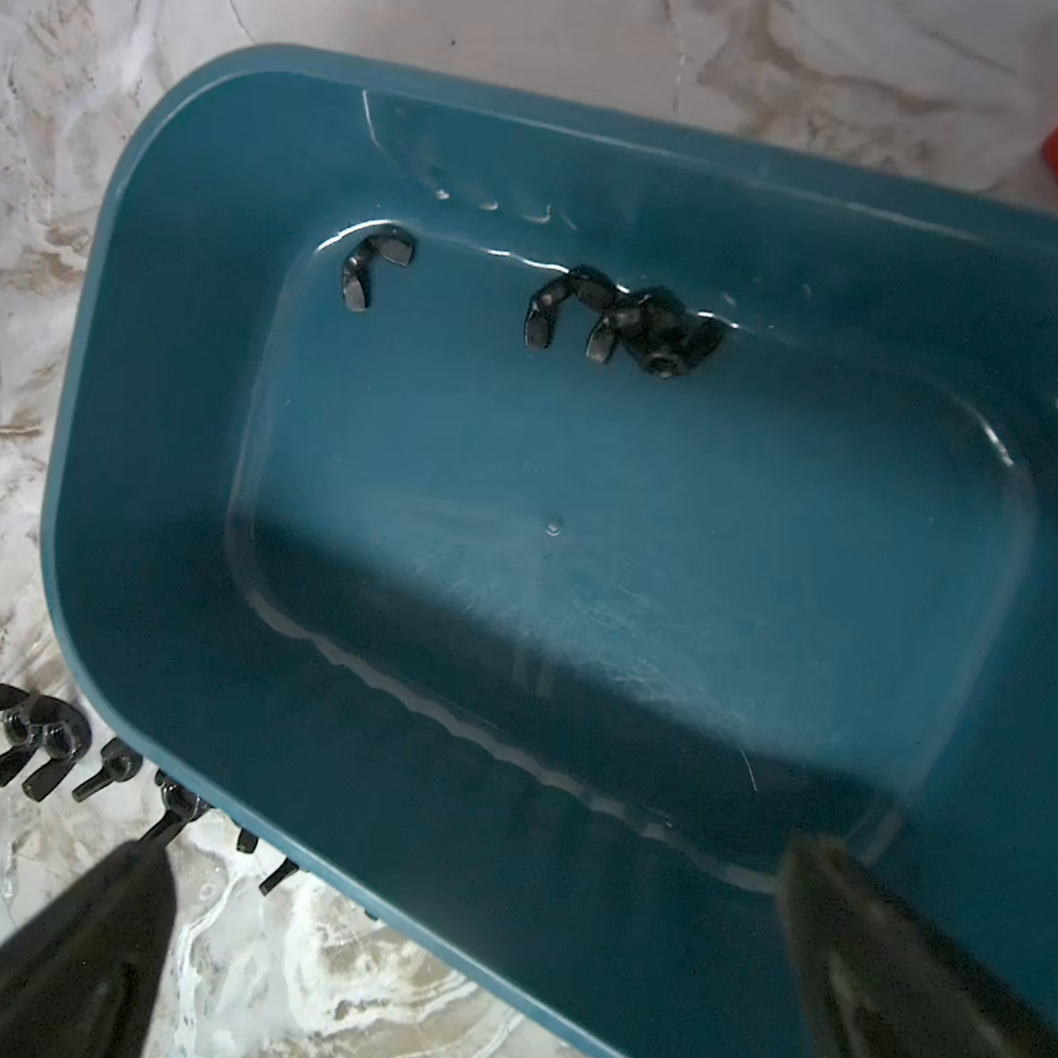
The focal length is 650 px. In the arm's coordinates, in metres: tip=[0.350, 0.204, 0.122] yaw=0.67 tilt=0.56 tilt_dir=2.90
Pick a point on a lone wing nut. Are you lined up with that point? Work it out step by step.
Lone wing nut: pixel (358, 290)
Spot straight below the gripper: (606, 678)
Gap right in the picture ≈ -0.079 m
Gap up in the picture ≈ 0.108 m
Picture right, in the arm's axes = (cos(yaw), sin(yaw)) = (cos(0.67), sin(0.67)) = (0.784, 0.621)
Picture up, in the arm's axes = (-sin(yaw), cos(yaw)) = (-0.621, 0.784)
Move = gap right × picture right + gap up × picture up = -0.079 × (0.784, 0.621) + 0.108 × (-0.621, 0.784) = (-0.129, 0.036) m
Goal = tip + move = (0.350, 0.204) + (-0.129, 0.036) = (0.221, 0.240) m
Length of the move = √((-0.129)² + 0.036²) = 0.134 m
Lined up (within 0.02 m)? 0.134 ≥ 0.02, so no
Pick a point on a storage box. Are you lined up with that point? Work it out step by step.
Storage box: pixel (170, 430)
Spot straight below the gripper: (606, 678)
Gap right in the picture ≈ -0.130 m
Gap up in the picture ≈ 0.066 m
Picture right, in the arm's axes = (cos(yaw), sin(yaw)) = (cos(0.67), sin(0.67)) = (0.784, 0.621)
Picture up, in the arm's axes = (-sin(yaw), cos(yaw)) = (-0.621, 0.784)
Move = gap right × picture right + gap up × picture up = -0.130 × (0.784, 0.621) + 0.066 × (-0.621, 0.784) = (-0.143, -0.029) m
Goal = tip + move = (0.350, 0.204) + (-0.143, -0.029) = (0.207, 0.175) m
Length of the move = √((-0.143)² + (-0.029)²) = 0.146 m
Lined up (within 0.02 m)? 0.146 ≥ 0.02, so no
